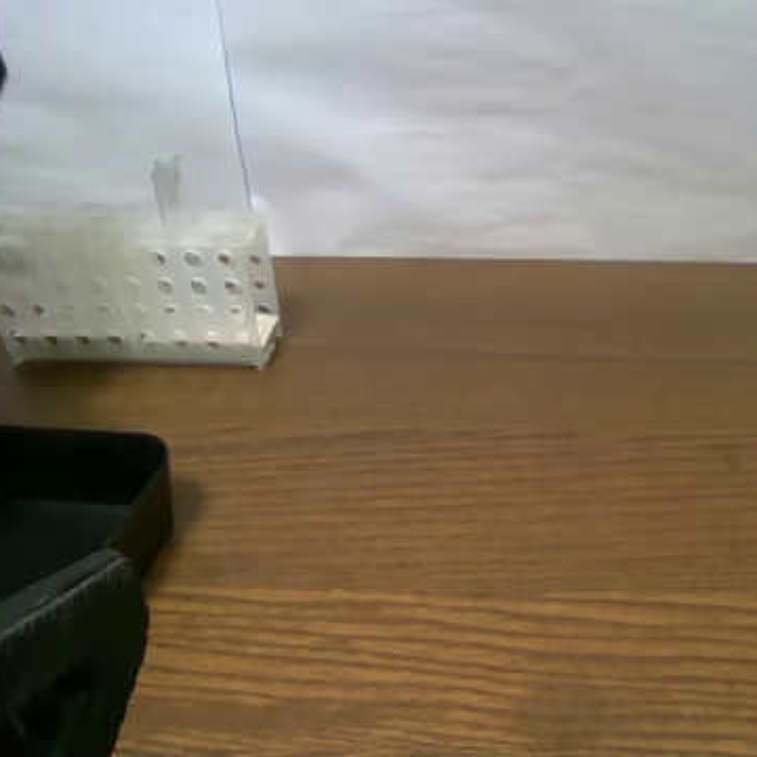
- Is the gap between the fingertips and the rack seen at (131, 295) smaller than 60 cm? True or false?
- True
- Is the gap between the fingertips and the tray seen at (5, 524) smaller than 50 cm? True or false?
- True
